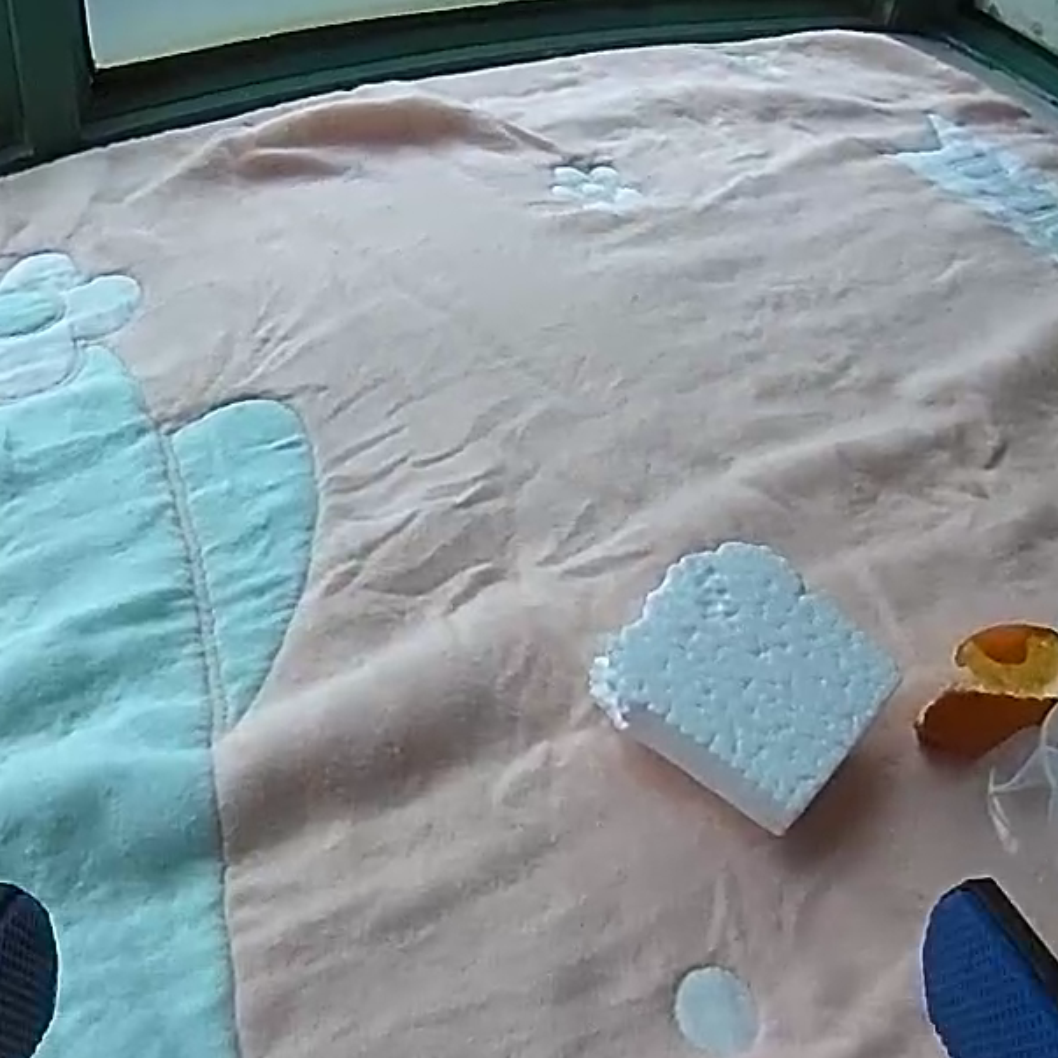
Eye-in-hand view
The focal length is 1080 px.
(1) If the peel located at 1000,688 and the foam block located at 746,688 swapped places, would the peel located at 1000,688 end up farther right in the picture?
Solution: no
(2) If image x increased to the left instead, would the x of the peel located at 1000,688 minus the x of the foam block located at 746,688 be positive or negative?
Solution: negative
